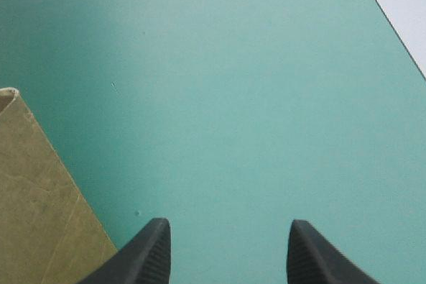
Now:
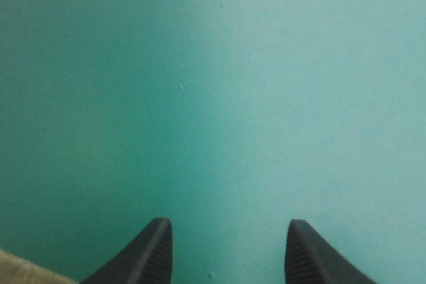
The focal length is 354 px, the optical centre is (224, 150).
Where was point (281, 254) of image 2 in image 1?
[193, 191]
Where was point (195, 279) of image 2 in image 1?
[124, 218]
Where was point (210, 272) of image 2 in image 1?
[137, 212]
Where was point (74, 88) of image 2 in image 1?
[14, 89]
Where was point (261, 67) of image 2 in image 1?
[175, 71]
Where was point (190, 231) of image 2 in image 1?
[120, 184]
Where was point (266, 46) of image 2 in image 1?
[177, 58]
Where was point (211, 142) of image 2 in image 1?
[137, 122]
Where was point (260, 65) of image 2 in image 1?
[174, 70]
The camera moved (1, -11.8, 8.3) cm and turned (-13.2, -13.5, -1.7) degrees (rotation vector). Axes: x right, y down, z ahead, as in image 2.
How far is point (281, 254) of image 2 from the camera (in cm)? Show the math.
Match in image 1: (193, 191)
Lens distortion: small
With the camera's turn undone = (193, 191) rotated by (13.2, 13.5, 1.7) degrees = (277, 109)
Shift in y = 109 - 254 = -145 px
Pixels from centre = 109 - 150 = -41 px
Depth = (focal length * move down - pixels from centre * move ahead) / shift = (354 * (-11.8) - (-41) * 8.3) / (-145) = (-4177.2 - (-340.3)) / (-145) = -3836.9 / (-145) = 26.5 cm
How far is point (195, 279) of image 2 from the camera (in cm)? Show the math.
Match in image 1: (124, 218)
Lens distortion: small
With the camera's turn undone = (124, 218) rotated by (13.2, 13.5, 1.7) degrees = (210, 133)
Shift in y = 133 - 279 = -146 px
Pixels from centre = 133 - 150 = -17 px
Depth = (focal length * move down - pixels from centre * move ahead) / shift = (354 * (-11.8) - (-17) * 8.3) / (-146) = (-4177.2 - (-141.1)) / (-146) = -4036.1 / (-146) = 27.6 cm
